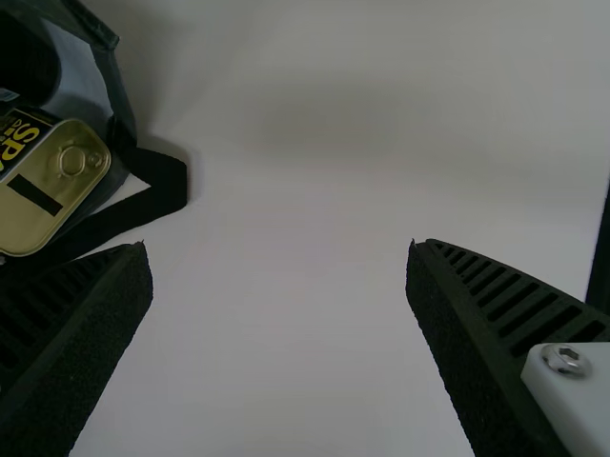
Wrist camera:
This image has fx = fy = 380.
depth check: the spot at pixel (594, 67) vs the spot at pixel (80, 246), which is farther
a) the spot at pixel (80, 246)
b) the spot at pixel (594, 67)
a
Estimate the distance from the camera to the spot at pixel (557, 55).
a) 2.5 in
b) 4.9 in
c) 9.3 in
c
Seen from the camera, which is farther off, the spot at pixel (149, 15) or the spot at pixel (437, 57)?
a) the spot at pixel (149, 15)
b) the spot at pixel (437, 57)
a
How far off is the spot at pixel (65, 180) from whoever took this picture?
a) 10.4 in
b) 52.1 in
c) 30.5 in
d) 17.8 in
a
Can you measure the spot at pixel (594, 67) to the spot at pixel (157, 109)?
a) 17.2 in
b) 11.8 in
b
